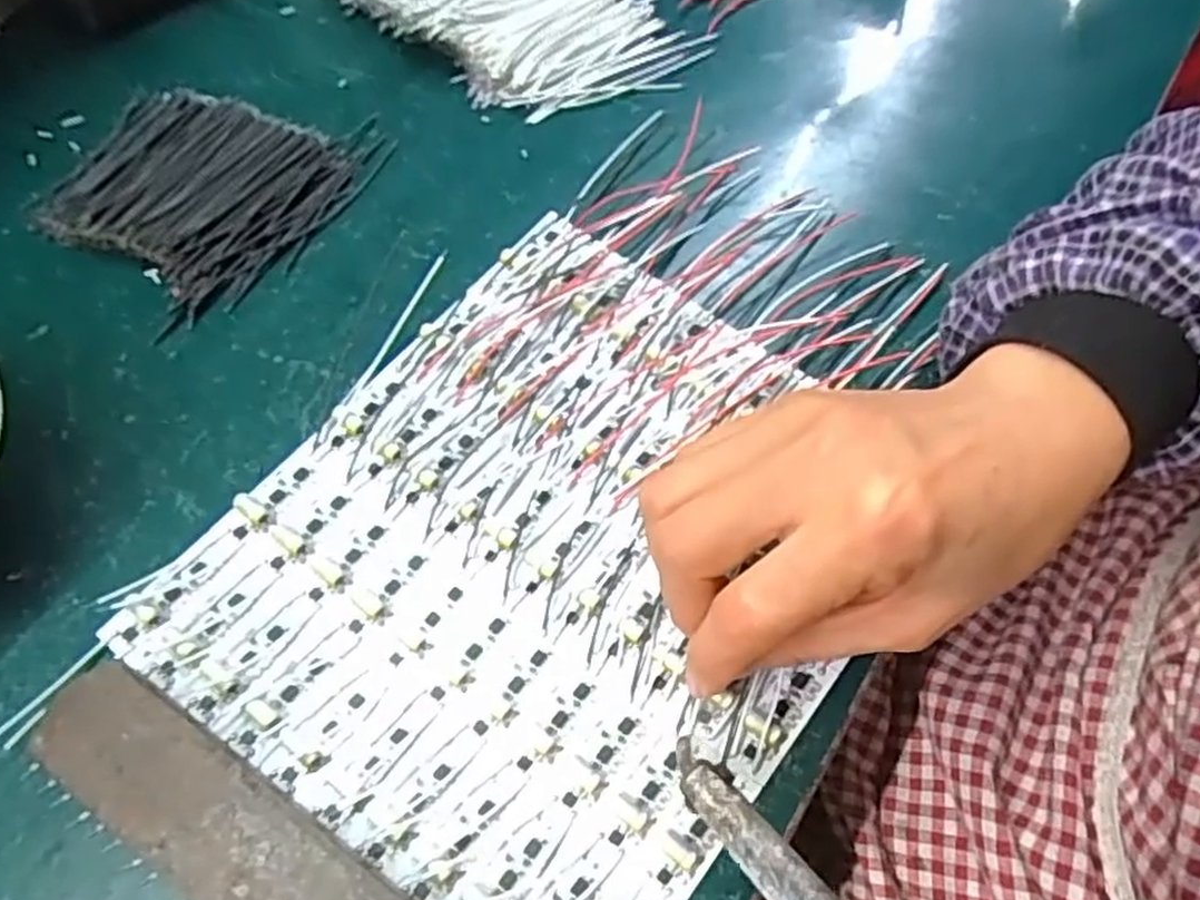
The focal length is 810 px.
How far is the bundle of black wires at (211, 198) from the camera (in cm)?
33.2
